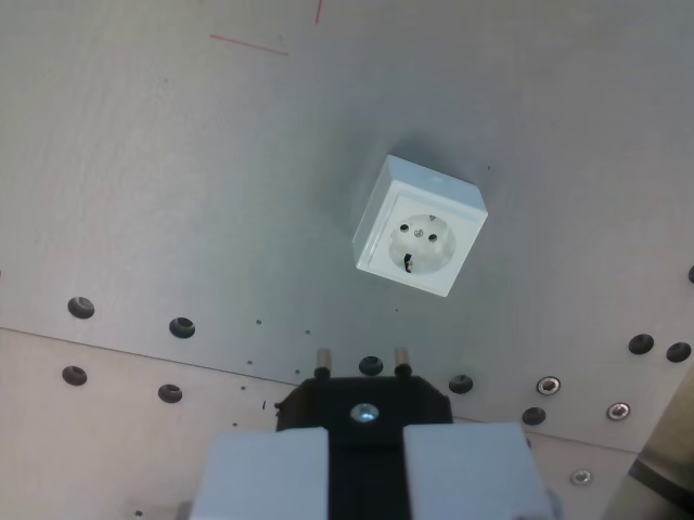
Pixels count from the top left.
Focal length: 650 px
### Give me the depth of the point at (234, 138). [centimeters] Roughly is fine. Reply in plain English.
41 cm, roughly.

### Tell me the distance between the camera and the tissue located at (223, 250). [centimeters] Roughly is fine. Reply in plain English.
I can't answer that: there isn't a tissue in the photo.

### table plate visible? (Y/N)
Y

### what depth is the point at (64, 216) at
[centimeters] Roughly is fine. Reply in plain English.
Depth: 43 cm.

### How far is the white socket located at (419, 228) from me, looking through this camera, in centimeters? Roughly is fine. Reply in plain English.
Around 40 cm.

